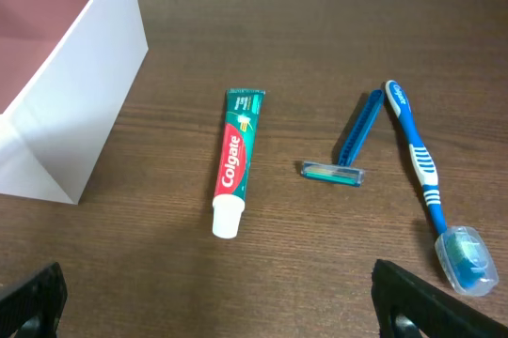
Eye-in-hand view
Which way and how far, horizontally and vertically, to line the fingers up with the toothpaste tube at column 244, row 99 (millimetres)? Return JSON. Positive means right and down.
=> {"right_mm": 27, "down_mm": -17}
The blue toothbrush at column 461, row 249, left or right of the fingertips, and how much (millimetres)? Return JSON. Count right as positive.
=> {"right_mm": 145}
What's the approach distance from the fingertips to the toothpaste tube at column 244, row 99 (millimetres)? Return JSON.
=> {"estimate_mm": 189}
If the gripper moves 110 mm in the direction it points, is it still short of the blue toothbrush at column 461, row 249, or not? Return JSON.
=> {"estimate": false}
